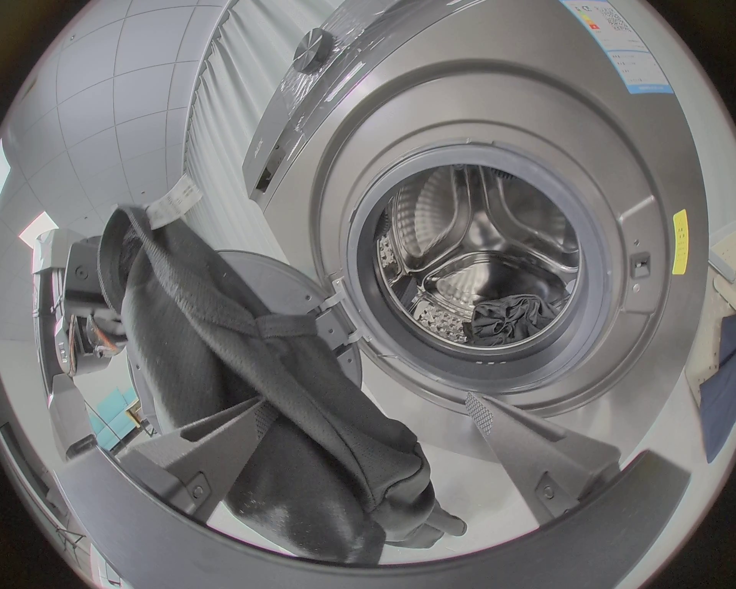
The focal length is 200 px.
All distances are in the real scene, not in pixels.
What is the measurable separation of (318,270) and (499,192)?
0.393 metres

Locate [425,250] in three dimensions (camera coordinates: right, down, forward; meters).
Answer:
(0.157, -0.122, 0.533)

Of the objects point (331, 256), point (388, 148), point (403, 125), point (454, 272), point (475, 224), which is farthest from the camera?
point (454, 272)

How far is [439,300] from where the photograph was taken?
577mm

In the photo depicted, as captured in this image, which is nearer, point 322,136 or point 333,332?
point 322,136

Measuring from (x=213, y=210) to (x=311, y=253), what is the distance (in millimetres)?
2373

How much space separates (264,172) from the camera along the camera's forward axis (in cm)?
27.7

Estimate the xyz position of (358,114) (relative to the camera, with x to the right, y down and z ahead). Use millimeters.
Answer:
(-10, -186, 162)

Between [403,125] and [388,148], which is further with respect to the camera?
[388,148]

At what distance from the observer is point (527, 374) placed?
200 mm

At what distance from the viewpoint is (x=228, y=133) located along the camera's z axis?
102.0 centimetres

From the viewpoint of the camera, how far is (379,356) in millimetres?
378

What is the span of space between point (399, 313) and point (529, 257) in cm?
32.4

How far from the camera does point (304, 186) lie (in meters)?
0.256

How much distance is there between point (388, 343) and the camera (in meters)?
0.333

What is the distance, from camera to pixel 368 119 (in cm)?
16.5

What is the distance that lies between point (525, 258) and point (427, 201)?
269 millimetres

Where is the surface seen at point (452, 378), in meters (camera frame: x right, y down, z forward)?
(0.132, 0.133, 0.287)

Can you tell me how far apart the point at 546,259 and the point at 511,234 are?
0.100 meters

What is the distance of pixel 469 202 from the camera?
382 mm

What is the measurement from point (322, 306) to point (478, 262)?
38.1 centimetres

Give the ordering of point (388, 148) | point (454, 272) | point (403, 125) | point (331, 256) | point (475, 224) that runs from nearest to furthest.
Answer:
point (403, 125)
point (388, 148)
point (331, 256)
point (475, 224)
point (454, 272)
